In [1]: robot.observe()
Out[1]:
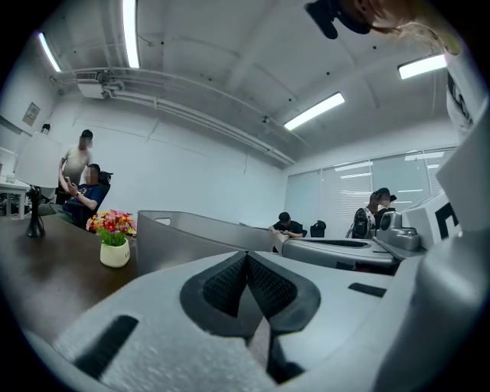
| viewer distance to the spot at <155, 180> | 7 ft |
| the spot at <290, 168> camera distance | 11 ft |
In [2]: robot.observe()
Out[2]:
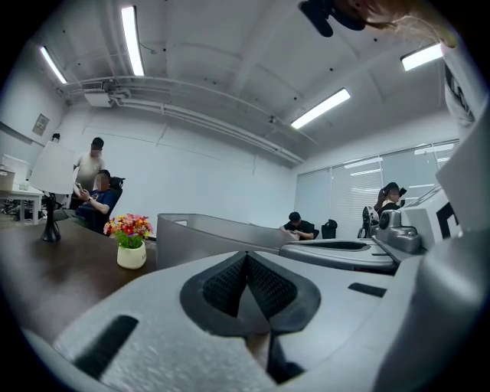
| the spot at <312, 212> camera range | 9 ft |
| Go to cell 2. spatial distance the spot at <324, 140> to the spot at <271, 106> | 5 ft |
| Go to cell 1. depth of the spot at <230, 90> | 7 ft |
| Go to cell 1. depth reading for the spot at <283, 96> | 7 ft |
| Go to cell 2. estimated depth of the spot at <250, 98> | 8 ft |
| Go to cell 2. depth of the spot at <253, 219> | 10 ft |
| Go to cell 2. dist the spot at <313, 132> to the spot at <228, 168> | 9 ft |
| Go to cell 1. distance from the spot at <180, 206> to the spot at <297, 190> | 10 ft |
